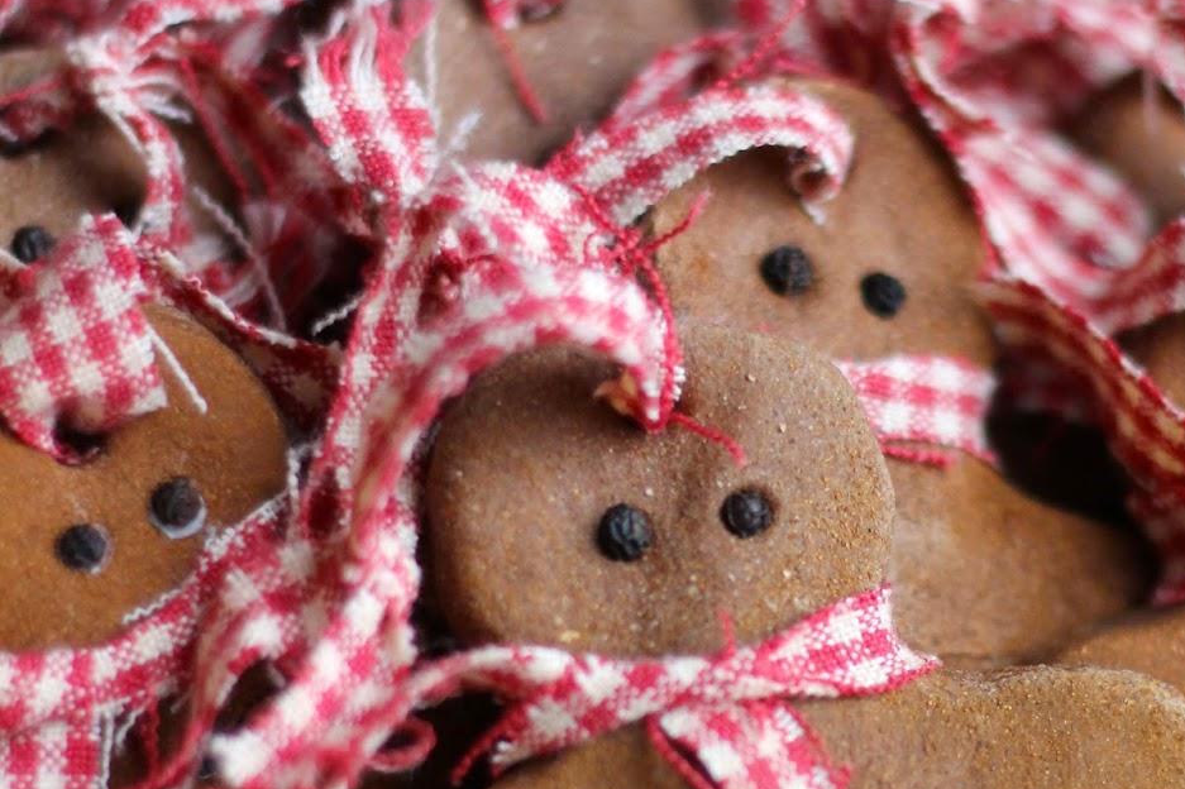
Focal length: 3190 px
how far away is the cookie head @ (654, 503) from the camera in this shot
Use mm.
around 231 millimeters
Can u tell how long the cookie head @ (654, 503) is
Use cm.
around 3.3 centimeters
